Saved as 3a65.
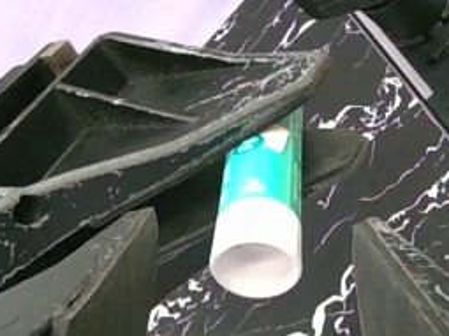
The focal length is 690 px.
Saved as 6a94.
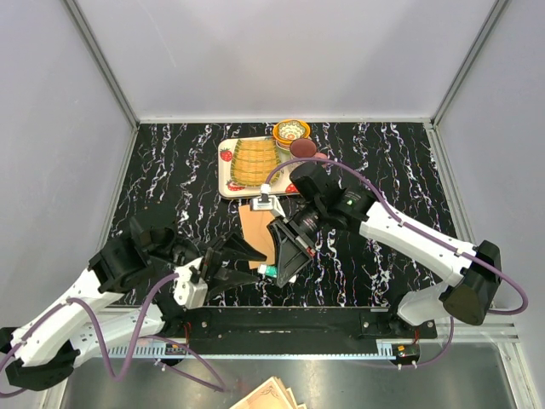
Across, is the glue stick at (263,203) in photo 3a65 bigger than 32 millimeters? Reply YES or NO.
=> NO
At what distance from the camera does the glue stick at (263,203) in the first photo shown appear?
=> About 150 millimeters from the camera.
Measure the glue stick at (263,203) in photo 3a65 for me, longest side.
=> My estimate is 39 millimeters.
